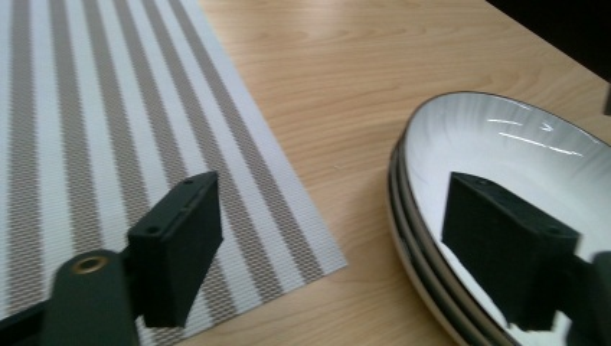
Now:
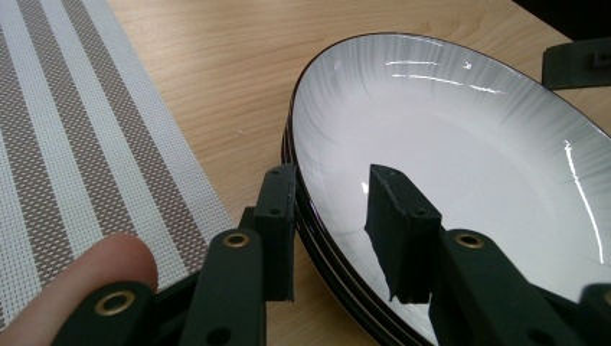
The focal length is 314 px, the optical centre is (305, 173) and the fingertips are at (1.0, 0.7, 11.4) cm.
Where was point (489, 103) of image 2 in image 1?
[558, 160]
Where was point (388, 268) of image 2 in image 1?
[495, 290]
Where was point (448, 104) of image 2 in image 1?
[518, 156]
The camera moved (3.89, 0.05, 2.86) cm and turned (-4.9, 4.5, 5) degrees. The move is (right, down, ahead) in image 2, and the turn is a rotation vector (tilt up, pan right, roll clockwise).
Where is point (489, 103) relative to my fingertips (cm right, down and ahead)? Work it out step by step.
In image 1: (558, 160)
Lens distortion: small
Without the rotation = (558, 160) rotated by (4.9, -4.5, -5) degrees = (519, 114)
Parallax in x = 519 - 489 = 30 px
Pixels from centre = 519 - 305 = 214 px
Depth = (focal length * move right - pixels from centre * move ahead) / parallax = (314 * 3.89 - 214 * 2.86) / 30 = (1221.46 - 612.04) / 30 = 609.42 / 30 = 20.3 cm
Right of the camera = (x - centre x) * depth / focal length = (489 - 305) * 20.3 / 314 = 11.9 cm
Down from the camera = (y - centre y) * depth / focal length = (103 - 173) * 20.3 / 314 = -4.5 cm
From the fingertips = (right, down, depth) - fingertips = (11.9, -4.5, 20.3) - (1.0, 0.7, 11.4) = (10.9, -5.2, 8.9) cm
Would the fingertips close on that exact spot? no
